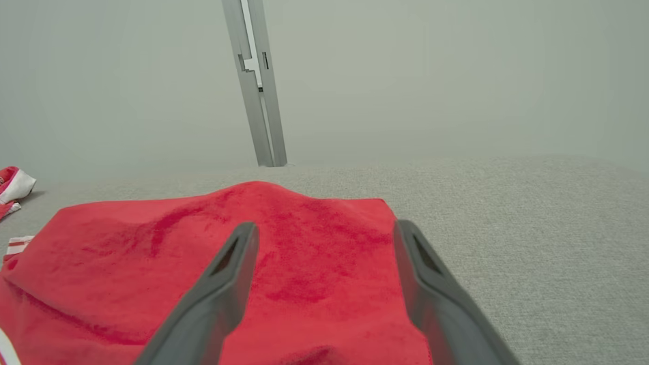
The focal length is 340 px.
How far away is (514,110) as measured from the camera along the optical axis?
754mm

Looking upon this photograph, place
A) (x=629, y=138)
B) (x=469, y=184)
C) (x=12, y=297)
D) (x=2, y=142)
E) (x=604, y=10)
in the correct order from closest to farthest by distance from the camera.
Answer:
(x=12, y=297) < (x=469, y=184) < (x=604, y=10) < (x=629, y=138) < (x=2, y=142)

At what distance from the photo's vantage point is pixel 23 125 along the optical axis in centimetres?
83.4

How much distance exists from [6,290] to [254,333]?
235mm

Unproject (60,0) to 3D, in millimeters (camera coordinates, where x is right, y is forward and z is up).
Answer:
(-568, 705, 394)

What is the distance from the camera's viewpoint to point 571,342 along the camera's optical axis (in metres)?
0.210

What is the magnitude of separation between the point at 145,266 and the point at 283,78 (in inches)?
22.83

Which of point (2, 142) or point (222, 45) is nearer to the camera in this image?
point (222, 45)

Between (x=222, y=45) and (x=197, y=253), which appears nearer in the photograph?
(x=197, y=253)

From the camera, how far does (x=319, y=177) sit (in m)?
0.454

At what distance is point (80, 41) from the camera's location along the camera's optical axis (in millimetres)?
740

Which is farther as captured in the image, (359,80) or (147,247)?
(359,80)

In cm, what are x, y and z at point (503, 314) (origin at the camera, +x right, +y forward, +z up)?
(12.5, 23.2, -9.3)

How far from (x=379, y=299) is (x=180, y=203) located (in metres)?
0.185

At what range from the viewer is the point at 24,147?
33.92 inches

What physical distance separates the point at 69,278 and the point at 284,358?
0.605ft

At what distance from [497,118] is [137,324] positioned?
78.1cm

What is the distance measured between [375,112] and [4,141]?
98.0cm

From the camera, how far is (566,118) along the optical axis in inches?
29.69

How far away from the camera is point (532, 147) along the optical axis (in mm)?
779

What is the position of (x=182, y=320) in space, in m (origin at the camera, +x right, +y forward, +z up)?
(-0.030, 0.069, -0.030)

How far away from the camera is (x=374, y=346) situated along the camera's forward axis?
0.188m

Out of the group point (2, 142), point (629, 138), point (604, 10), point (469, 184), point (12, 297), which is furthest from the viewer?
point (2, 142)
